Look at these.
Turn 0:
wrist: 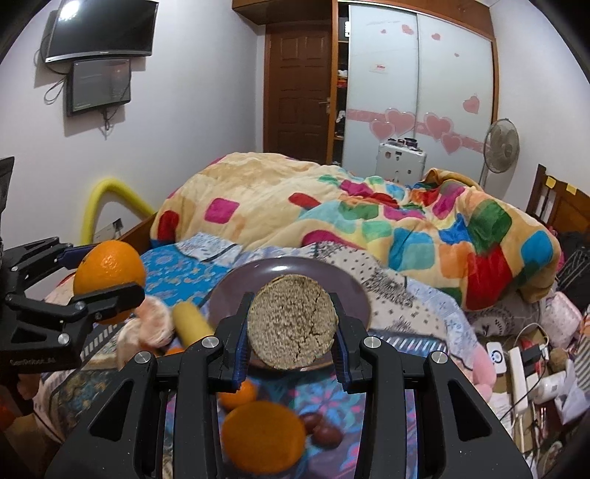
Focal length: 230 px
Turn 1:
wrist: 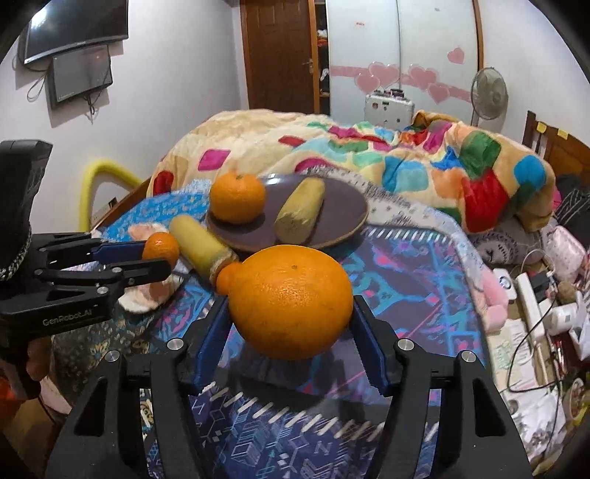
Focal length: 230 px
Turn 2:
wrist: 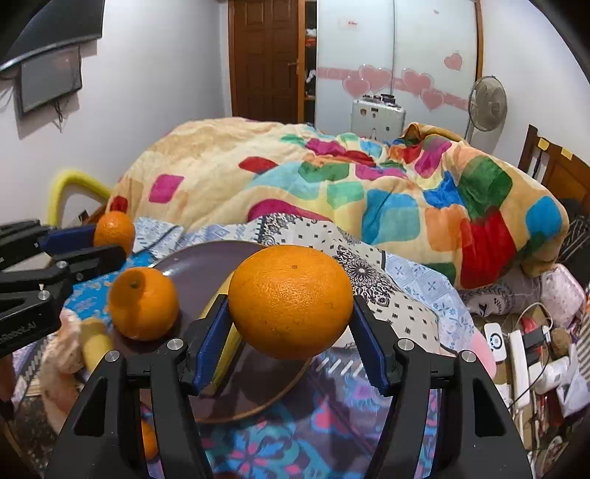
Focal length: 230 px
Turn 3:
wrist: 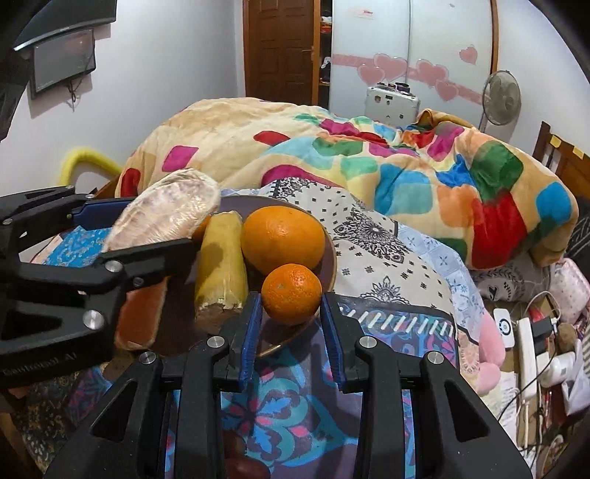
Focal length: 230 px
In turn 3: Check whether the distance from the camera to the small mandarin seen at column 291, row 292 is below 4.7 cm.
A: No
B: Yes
A: No
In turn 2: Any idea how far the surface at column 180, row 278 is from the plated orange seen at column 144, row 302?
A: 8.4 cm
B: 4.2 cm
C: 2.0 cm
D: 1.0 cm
A: 8.4 cm
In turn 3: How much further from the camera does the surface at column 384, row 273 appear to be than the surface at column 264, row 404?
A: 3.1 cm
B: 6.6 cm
B: 6.6 cm
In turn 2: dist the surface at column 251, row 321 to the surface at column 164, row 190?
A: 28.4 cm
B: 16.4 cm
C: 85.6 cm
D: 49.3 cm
D: 49.3 cm
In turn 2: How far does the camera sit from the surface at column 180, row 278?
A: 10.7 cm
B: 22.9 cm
B: 22.9 cm
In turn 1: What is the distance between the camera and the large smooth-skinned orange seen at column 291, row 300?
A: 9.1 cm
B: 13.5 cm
A: 9.1 cm
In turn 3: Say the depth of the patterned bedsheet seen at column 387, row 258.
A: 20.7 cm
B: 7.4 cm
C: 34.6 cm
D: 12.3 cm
A: 20.7 cm
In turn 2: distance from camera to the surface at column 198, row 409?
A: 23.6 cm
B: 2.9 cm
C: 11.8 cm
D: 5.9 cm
C: 11.8 cm
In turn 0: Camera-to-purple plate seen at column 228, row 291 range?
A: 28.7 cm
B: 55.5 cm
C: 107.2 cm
A: 28.7 cm
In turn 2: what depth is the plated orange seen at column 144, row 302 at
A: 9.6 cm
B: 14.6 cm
B: 14.6 cm
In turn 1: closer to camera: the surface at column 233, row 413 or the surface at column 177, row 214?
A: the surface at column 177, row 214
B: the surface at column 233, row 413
B: the surface at column 233, row 413
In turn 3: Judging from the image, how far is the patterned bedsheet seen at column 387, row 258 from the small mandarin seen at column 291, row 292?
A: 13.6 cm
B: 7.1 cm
A: 13.6 cm
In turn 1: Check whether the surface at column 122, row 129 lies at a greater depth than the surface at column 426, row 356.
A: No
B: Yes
B: Yes
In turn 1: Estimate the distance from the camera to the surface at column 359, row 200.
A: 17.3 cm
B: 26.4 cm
B: 26.4 cm
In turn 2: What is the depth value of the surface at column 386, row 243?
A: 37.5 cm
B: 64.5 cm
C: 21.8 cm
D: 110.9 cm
A: 37.5 cm
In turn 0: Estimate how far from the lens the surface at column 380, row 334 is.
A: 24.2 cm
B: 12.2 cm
A: 24.2 cm
